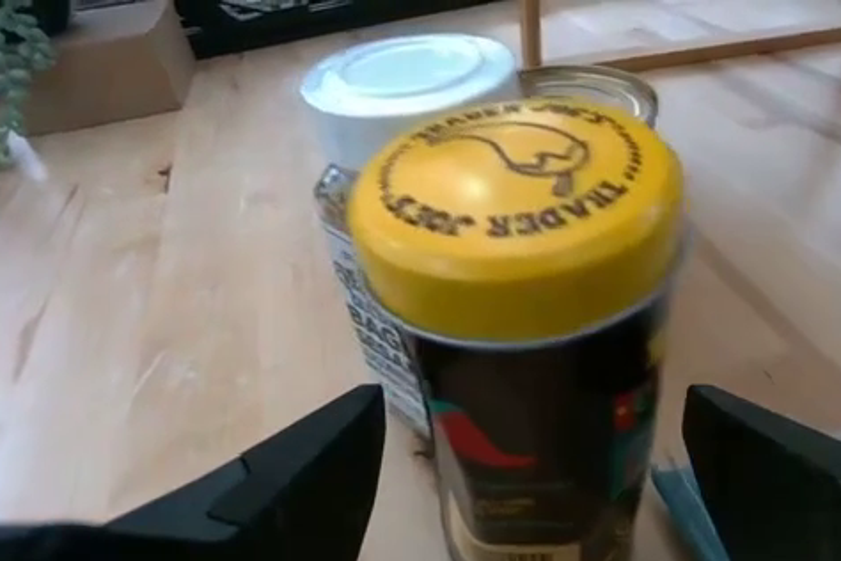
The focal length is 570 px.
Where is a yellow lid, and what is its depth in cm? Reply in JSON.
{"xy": [517, 219], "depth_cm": 7.2}
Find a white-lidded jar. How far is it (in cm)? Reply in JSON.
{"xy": [378, 87], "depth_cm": 11.1}
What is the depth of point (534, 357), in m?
0.08
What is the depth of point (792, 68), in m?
0.36
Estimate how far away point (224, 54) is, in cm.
47.5
